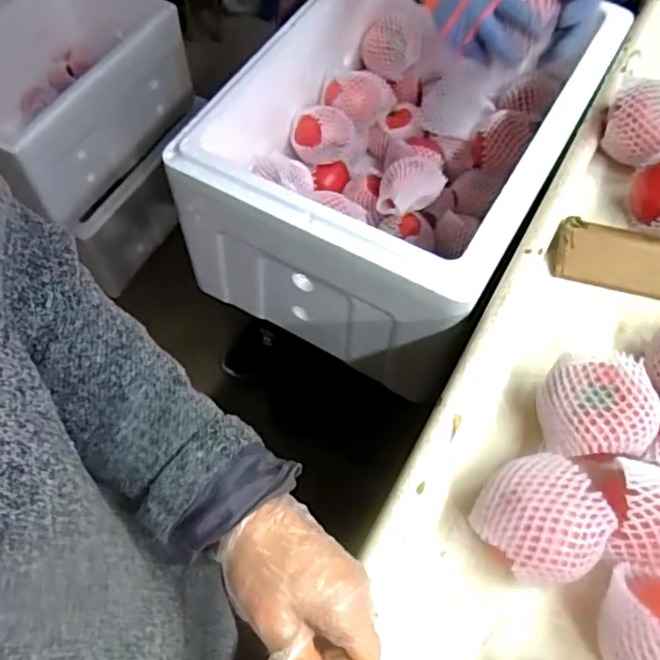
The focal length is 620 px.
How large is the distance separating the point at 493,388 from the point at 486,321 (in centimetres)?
6.4

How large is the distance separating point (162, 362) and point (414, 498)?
0.240 m

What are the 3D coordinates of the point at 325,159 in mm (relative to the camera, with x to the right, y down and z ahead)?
(-9, -233, 864)

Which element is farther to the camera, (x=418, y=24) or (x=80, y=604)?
(x=418, y=24)

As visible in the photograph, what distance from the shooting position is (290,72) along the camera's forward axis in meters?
0.829

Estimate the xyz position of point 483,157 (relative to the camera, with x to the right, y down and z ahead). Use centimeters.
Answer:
(21.1, -23.8, 88.6)

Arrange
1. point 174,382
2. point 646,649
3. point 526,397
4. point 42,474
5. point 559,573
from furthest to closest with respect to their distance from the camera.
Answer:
point 526,397 → point 559,573 → point 646,649 → point 174,382 → point 42,474

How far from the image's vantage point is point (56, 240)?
341 mm

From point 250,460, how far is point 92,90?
1.206m

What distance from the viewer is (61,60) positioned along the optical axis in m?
1.474

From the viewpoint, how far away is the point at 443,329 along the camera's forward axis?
2.054ft

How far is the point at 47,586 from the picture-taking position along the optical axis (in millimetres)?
194

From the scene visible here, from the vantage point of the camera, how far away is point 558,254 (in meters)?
0.616

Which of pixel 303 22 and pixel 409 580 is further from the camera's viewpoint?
pixel 303 22

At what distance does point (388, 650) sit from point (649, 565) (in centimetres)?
19.4

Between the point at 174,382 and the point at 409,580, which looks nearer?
the point at 174,382

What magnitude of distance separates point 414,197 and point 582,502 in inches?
18.80

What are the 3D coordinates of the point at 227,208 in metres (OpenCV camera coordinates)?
(-0.112, -0.129, 0.659)

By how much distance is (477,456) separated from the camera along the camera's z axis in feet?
1.696

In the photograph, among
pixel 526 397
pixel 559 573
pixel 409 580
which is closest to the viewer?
pixel 559 573

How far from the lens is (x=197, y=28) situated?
2089 millimetres

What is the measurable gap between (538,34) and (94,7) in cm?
119.0

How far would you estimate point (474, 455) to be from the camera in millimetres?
517
